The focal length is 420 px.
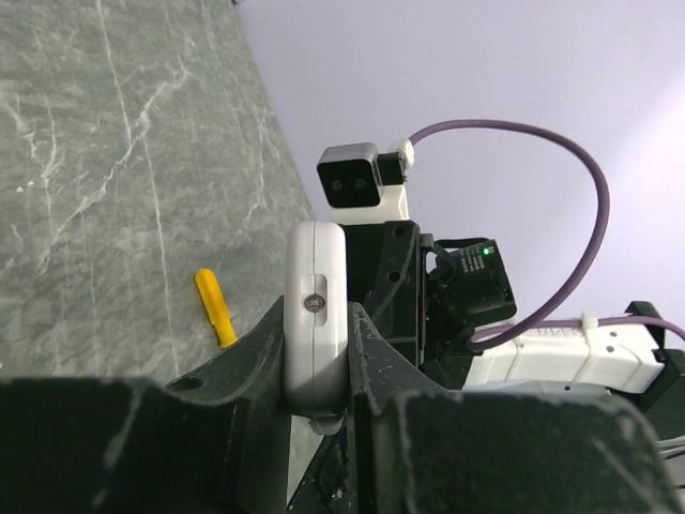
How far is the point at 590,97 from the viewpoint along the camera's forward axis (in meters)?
0.671

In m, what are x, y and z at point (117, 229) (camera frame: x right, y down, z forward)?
(-0.190, -0.025, 0.353)

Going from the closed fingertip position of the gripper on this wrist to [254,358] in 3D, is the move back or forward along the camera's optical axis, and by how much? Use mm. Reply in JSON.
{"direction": "back", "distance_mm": 58}

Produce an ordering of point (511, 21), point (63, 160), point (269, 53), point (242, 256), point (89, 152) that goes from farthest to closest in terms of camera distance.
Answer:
1. point (269, 53)
2. point (511, 21)
3. point (242, 256)
4. point (89, 152)
5. point (63, 160)

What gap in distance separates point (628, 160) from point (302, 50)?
59.5 cm

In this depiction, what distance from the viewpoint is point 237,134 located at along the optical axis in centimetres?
61.1

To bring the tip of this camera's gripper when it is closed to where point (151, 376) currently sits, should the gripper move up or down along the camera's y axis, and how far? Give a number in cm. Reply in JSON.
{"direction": "down", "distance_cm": 7.7}

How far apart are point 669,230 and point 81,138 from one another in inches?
32.63

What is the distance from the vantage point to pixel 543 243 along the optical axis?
0.733 meters

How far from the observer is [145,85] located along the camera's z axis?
449 mm

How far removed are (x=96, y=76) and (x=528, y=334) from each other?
0.472 m

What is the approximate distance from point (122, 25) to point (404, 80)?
0.460m

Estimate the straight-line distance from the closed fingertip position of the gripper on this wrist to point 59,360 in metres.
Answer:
0.225

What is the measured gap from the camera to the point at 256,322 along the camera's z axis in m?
0.499

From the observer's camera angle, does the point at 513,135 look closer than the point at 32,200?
No

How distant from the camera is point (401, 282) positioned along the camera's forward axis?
0.831 ft

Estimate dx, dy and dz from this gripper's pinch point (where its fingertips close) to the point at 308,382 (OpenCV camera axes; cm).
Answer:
(0.0, 0.6, -7.0)

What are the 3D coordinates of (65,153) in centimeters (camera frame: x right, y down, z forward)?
(-21.9, -8.4, 32.9)

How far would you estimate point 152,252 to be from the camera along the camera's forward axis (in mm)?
382

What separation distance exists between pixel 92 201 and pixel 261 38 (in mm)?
590

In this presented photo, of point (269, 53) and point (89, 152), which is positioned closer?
point (89, 152)

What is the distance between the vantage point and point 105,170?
361 millimetres

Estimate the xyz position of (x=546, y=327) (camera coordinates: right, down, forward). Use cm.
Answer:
(19.9, 6.5, 40.4)

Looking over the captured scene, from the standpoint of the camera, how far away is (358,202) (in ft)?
1.002

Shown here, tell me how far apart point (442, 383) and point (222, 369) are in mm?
332

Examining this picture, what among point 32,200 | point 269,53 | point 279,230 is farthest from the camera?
point 269,53
